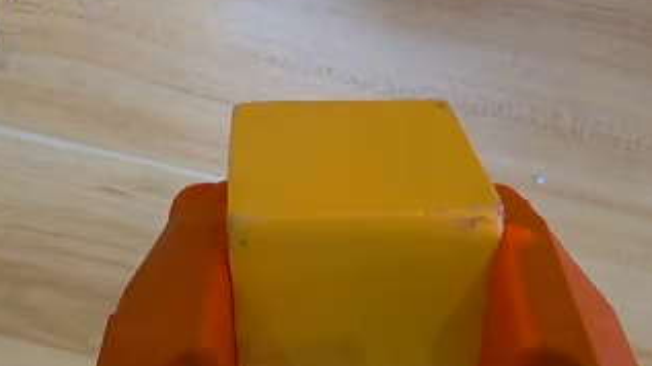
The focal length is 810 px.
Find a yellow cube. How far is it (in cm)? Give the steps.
Position in the image: (365, 202)
Endpoints: (229, 255), (492, 255)
Apparent size = 492 - 229 = 263 px
True size ≈ 3.9 cm
Depth = focal length × true size / apparent size = 810 × 3.9 / 263 = 12.0 cm
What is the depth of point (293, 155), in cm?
13.1
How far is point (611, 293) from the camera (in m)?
0.276
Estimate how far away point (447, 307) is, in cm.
12.5
